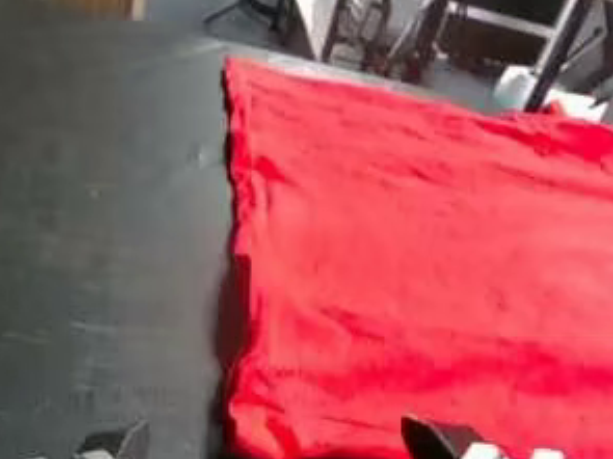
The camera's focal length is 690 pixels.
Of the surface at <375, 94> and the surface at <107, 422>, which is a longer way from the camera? The surface at <375, 94>.
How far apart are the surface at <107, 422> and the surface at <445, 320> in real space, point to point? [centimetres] Around 17.5 cm.
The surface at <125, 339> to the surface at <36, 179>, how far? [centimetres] Around 12.2 cm.
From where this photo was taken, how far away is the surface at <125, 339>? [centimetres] Around 26.4 cm.
